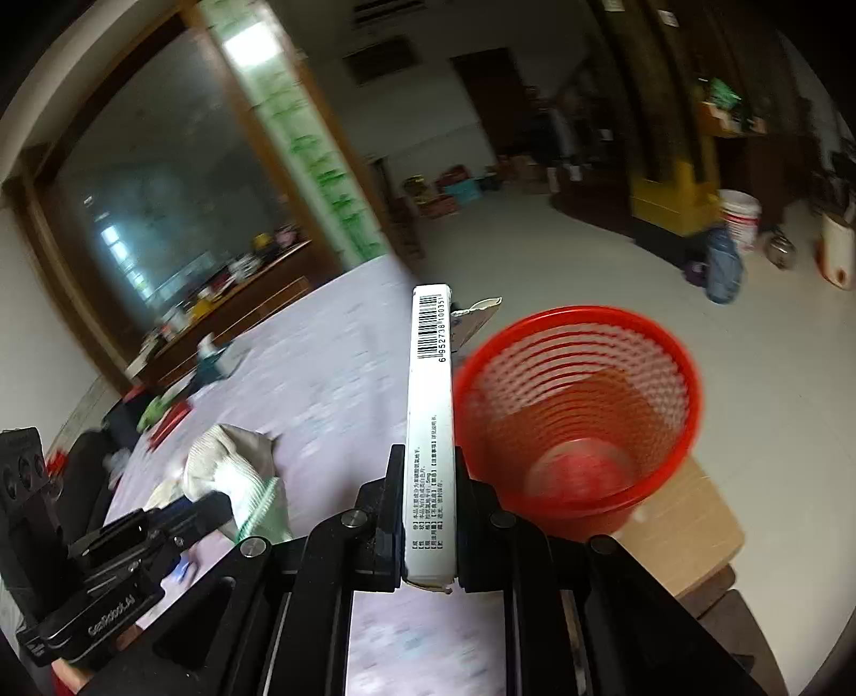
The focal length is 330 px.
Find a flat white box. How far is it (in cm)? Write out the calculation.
Position in the image: (428, 422)
Endpoints: (406, 438), (453, 438)
Size in pixels = 453 - 406 = 47 px
Physical size ~ 1.4 cm
Distance = focal length * physical size / size in pixels = 330 * 1.4 / 47 = 9.8 cm
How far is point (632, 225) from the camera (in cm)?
164.4
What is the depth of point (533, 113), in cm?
213.1
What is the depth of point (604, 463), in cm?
32.3
